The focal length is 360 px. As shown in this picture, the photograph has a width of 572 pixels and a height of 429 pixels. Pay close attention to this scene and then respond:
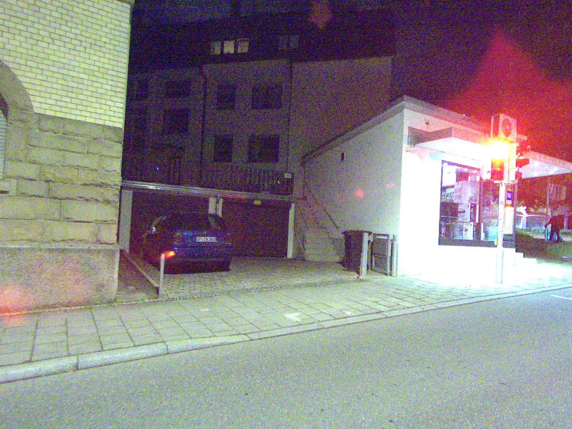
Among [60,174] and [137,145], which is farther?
[137,145]

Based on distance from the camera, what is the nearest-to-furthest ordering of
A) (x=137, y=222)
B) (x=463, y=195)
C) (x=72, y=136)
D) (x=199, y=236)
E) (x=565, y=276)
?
1. (x=72, y=136)
2. (x=199, y=236)
3. (x=565, y=276)
4. (x=463, y=195)
5. (x=137, y=222)

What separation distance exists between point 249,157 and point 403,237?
11411 millimetres

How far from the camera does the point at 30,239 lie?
502 centimetres

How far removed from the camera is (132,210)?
1183 cm

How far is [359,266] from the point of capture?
27.4 ft

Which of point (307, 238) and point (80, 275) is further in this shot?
point (307, 238)

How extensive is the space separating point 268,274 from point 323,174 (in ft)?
22.1

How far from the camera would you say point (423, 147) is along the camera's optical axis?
944cm

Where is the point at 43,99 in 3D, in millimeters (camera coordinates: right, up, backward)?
(-3462, 1577, -5093)

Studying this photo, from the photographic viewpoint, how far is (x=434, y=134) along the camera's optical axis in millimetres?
8440

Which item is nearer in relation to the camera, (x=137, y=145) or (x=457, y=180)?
(x=457, y=180)

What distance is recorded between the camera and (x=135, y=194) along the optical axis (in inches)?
468

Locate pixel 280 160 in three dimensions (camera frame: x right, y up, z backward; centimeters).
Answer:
(-26, 264, -1823)

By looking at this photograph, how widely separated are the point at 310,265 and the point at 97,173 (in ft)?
19.8

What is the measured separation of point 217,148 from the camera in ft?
72.3

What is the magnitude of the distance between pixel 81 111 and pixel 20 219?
1.72 meters

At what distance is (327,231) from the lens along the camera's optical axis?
528 inches

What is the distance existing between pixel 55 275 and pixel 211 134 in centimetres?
1496

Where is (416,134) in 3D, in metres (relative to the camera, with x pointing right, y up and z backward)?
(3.24, 1.91, -8.99)

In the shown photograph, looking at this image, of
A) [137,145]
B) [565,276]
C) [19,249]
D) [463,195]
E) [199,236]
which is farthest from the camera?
[137,145]

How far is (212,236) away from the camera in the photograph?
824cm

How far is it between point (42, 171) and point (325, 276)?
5.76 meters
